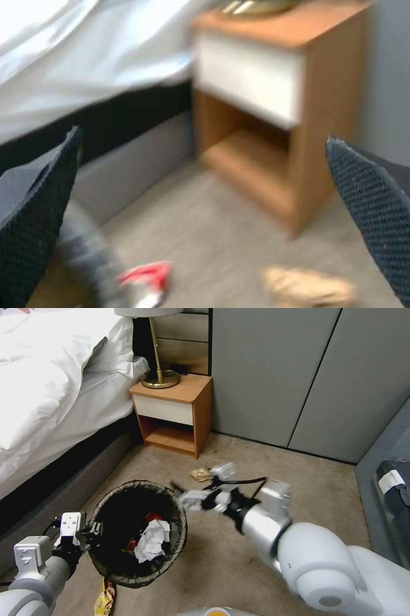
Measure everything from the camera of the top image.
- the tan paper bag at pixel x=308, y=293 depth from viewpoint: 0.661 meters
- farther from viewpoint the surface at x=308, y=260 vs the surface at x=191, y=186: the surface at x=191, y=186
- est. distance the tan paper bag at pixel x=308, y=293 to the red-and-white wrapper at pixel x=148, y=284: 0.373 meters
